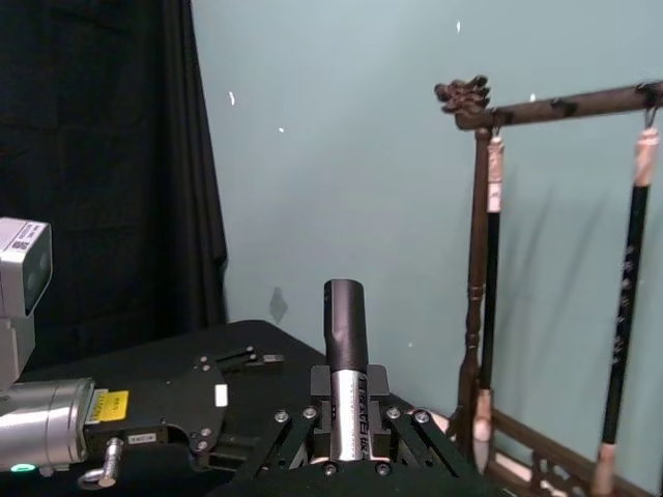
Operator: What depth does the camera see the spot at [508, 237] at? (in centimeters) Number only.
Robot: 40.4
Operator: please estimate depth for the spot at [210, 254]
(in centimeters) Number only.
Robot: 89.8
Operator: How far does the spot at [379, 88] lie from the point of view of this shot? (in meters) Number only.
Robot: 0.514
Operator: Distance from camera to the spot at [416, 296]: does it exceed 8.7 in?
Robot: yep
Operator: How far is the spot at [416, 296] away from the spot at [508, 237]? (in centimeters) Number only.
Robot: 14.5
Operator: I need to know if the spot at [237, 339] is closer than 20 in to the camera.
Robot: nope
